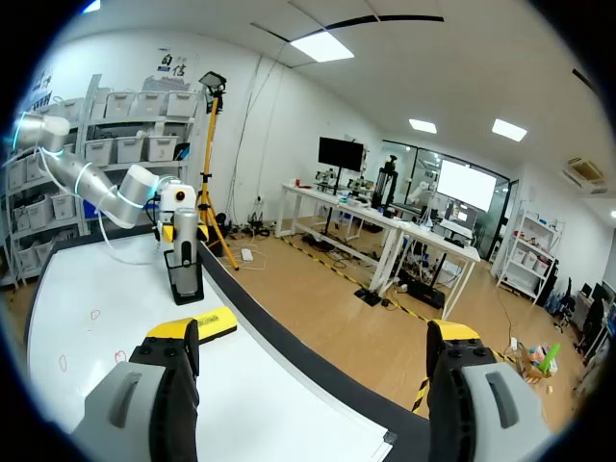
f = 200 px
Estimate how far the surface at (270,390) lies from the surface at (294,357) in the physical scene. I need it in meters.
0.084 m
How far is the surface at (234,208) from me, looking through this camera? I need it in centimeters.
Depth: 271.3 cm.
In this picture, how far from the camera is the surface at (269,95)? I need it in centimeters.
The camera is 240.4 cm from the surface at (269,95).
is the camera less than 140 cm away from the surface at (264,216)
no
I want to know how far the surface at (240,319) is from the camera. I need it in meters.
That's 0.367 m.
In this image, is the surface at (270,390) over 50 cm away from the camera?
no
